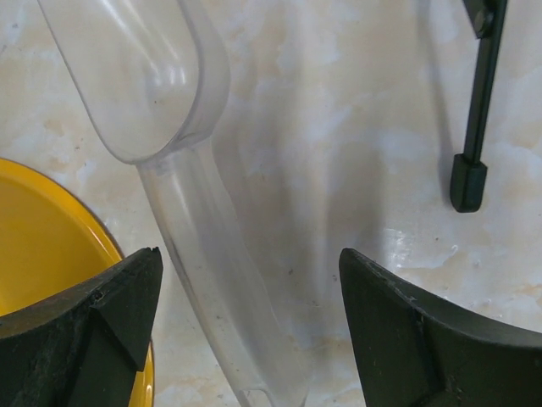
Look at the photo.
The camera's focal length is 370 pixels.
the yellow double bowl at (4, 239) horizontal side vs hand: left
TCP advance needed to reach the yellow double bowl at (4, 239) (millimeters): 6
